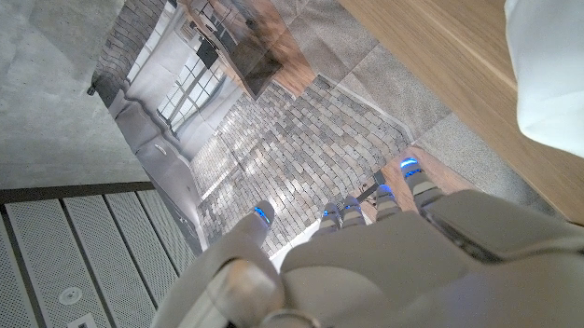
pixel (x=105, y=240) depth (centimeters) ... 121.1
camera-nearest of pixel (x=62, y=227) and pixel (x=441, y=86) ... pixel (x=441, y=86)
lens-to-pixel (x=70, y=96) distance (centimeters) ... 94.5
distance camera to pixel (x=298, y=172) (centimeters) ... 59.1
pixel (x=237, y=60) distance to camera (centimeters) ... 66.3
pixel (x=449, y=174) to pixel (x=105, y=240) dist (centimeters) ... 167.6
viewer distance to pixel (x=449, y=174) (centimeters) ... 45.6
